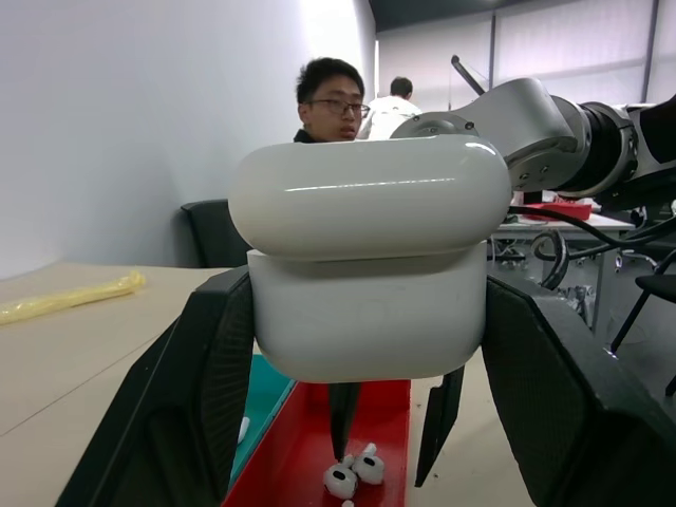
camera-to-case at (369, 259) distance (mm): 83
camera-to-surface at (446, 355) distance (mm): 84
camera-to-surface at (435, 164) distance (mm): 74
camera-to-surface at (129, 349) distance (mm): 446
